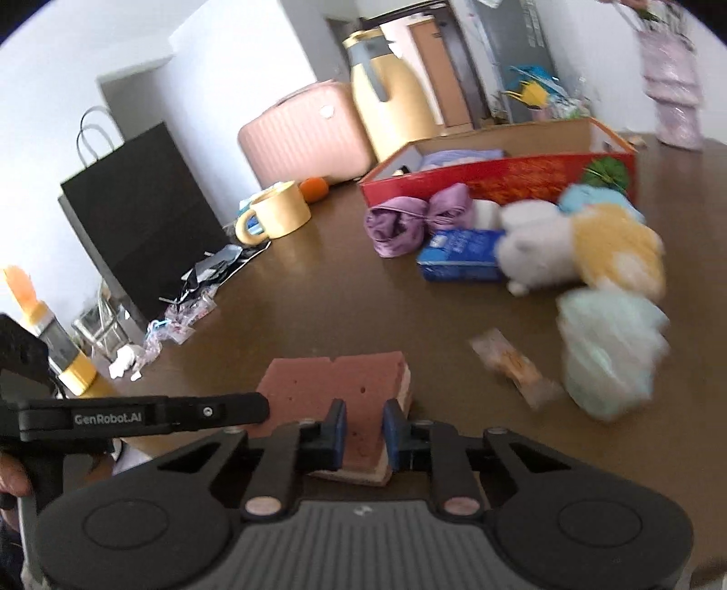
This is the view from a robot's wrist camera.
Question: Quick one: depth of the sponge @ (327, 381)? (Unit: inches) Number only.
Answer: 6.7

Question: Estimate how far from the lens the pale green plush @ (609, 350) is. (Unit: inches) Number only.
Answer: 5.0

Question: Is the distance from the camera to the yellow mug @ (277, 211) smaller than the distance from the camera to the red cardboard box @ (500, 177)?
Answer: no

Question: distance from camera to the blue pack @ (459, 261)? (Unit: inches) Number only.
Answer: 10.6

